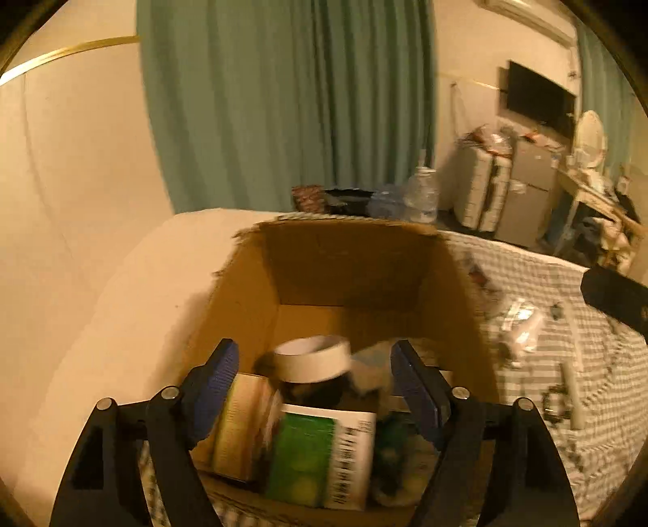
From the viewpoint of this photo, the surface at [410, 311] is 325mm away.
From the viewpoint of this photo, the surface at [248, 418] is 171mm away.
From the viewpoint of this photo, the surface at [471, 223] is 1464mm away.
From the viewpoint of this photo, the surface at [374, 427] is 169mm away.
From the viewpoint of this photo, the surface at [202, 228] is 537mm away.
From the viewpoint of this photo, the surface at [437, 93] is 1279mm away.
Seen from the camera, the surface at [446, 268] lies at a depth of 227mm.
